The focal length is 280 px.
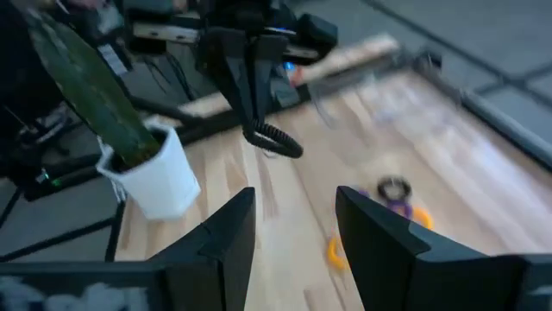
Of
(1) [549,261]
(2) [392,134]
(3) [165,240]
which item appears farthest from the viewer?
(2) [392,134]

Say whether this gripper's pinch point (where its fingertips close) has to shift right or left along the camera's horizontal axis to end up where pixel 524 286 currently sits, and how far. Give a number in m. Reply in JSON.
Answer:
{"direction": "right", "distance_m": 0.022}

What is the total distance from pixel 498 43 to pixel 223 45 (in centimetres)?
260.4

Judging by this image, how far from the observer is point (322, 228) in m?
0.45

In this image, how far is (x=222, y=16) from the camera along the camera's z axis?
0.749 feet

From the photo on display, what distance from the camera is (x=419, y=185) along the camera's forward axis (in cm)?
46.1

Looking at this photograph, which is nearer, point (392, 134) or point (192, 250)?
point (192, 250)

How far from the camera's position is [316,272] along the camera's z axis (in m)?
0.41

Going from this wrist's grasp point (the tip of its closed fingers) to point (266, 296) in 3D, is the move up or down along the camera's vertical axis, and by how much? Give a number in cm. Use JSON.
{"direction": "down", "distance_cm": 18.6}

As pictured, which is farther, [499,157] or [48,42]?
[499,157]

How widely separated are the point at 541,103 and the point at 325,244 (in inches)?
74.48

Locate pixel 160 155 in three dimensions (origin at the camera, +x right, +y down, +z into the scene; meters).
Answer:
(-0.187, 0.001, 0.464)

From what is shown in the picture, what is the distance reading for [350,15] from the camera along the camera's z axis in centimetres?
306.0

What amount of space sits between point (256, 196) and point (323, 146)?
171mm

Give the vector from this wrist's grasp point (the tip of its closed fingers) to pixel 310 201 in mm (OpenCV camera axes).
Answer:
(52, 65, 385)

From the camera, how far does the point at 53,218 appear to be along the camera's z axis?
1919 mm

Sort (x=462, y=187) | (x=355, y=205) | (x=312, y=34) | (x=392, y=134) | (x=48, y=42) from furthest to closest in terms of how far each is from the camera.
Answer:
(x=392, y=134)
(x=462, y=187)
(x=48, y=42)
(x=312, y=34)
(x=355, y=205)

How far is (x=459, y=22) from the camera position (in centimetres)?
238.3

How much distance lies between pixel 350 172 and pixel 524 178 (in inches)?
10.21

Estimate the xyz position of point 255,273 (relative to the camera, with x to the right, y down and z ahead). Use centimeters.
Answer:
(-2.8, 18.2, 42.9)

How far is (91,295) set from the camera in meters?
0.04

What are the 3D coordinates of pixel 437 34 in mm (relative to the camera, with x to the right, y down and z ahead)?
(1379, -1004, 2343)

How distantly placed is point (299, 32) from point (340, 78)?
47.8cm

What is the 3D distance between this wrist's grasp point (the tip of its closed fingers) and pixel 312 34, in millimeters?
196

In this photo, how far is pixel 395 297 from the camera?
6.6cm

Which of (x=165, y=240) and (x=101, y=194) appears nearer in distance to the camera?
(x=165, y=240)

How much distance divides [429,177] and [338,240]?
0.623 ft
